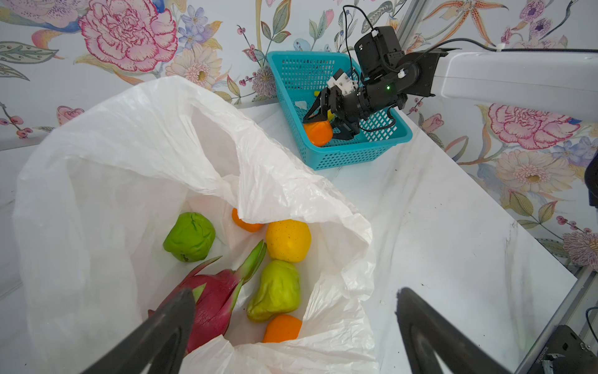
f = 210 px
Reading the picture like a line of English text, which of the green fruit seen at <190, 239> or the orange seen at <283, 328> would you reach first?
the green fruit

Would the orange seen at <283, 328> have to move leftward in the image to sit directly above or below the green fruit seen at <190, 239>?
yes

